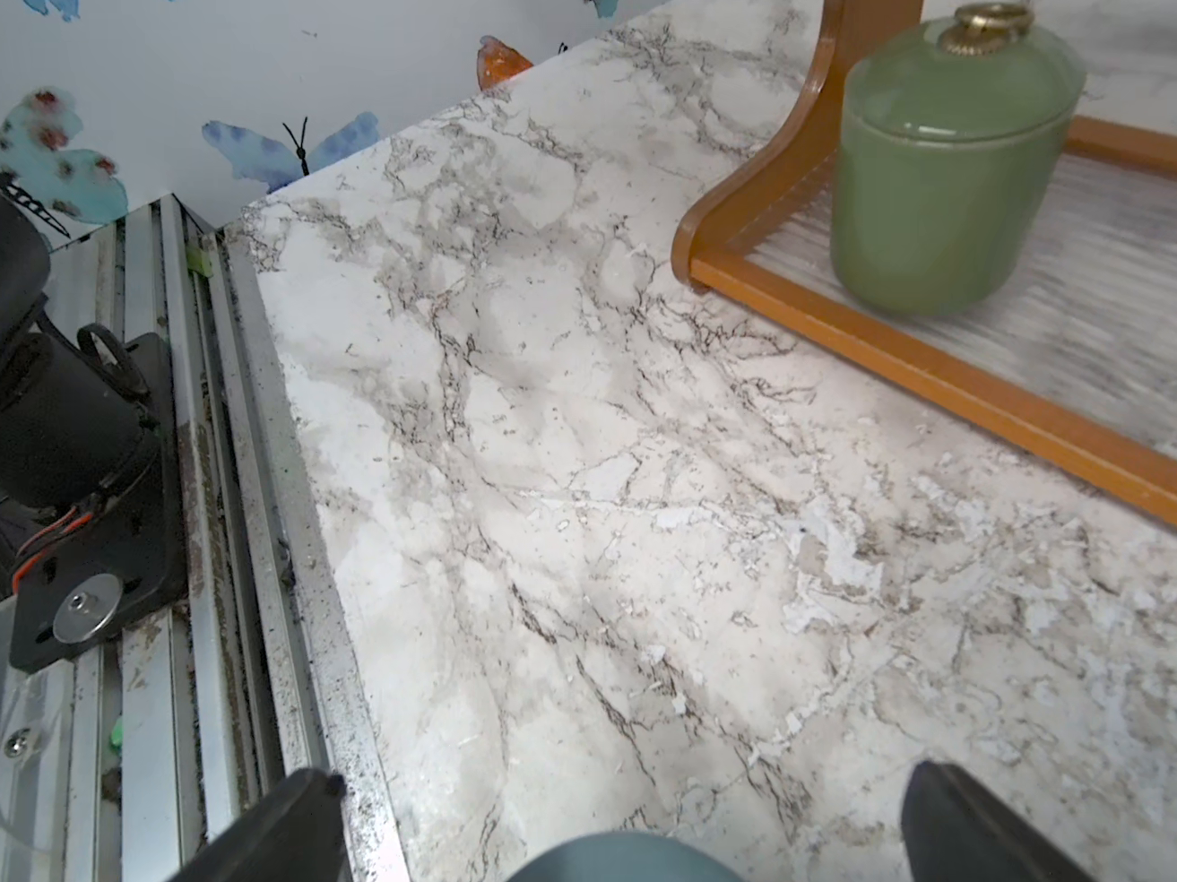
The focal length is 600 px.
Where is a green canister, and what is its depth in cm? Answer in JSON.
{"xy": [959, 101], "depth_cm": 19.1}
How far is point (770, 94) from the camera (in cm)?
40.9
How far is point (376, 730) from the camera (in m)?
0.21
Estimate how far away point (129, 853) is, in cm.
20.2
